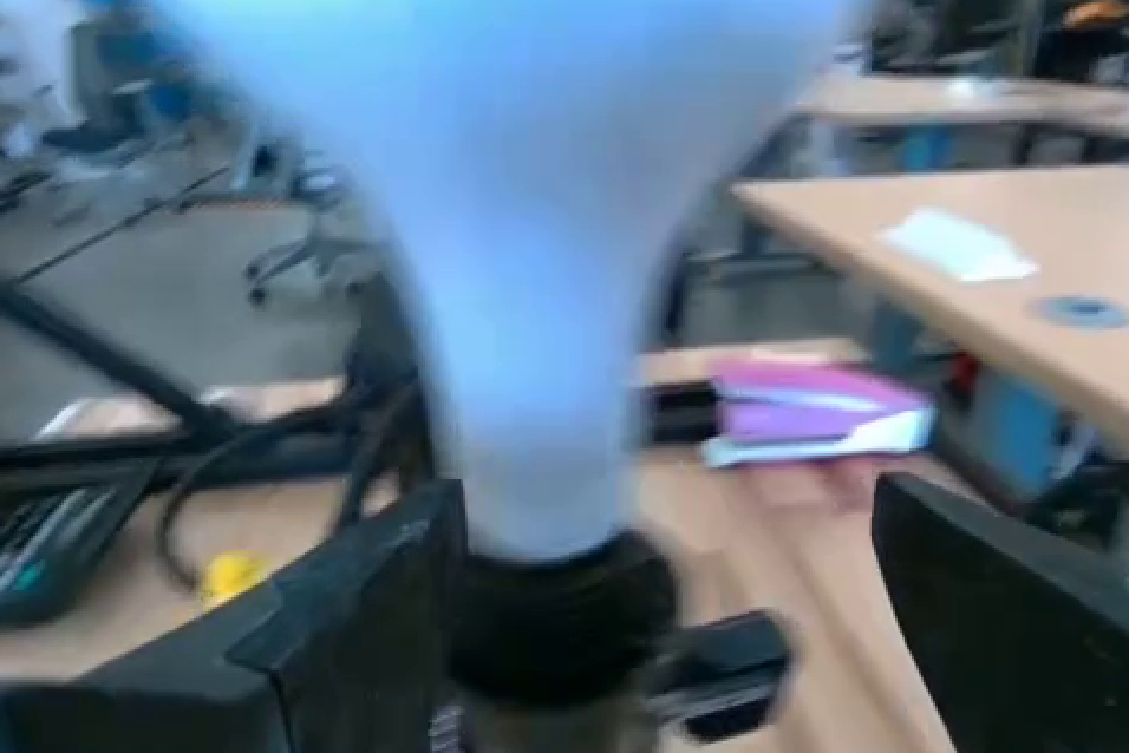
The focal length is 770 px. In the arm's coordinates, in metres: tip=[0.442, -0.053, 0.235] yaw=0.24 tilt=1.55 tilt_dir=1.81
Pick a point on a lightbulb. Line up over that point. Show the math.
Lightbulb: at (525, 234)
Going straight down, the gripper lands: below the image
Offset right in the image ≈ -0.020 m
Offset up in the image ≈ 0.011 m
Image right, in the arm's axes = (cos(yaw), sin(yaw)) = (cos(0.24), sin(0.24)) = (0.971, 0.238)
Image up, in the arm's axes = (-sin(yaw), cos(yaw)) = (-0.238, 0.971)
Move = offset right · image right + offset up · image up = -0.020 · (0.971, 0.238) + 0.011 · (-0.238, 0.971) = (-0.022, 0.006) m
New position = tip + move = (0.442, -0.053) + (-0.022, 0.006) = (0.420, -0.047) m
Distance to move = √((-0.022)² + 0.006²) = 0.023 m
Lined up already (within 0.02 m)? 0.023 ≥ 0.02, so no
